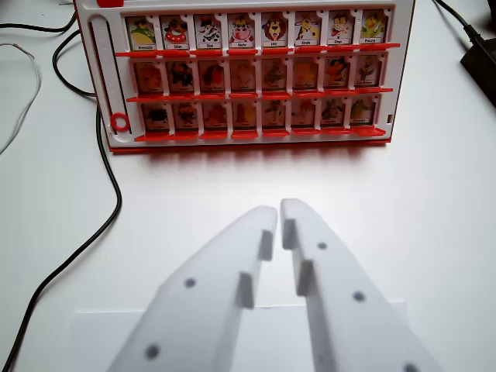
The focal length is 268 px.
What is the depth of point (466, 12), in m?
0.39
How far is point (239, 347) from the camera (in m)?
0.22
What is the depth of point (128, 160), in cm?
29.8
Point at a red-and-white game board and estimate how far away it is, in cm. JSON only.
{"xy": [248, 77], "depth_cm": 27.4}
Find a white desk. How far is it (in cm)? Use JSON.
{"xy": [419, 186], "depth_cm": 28.1}
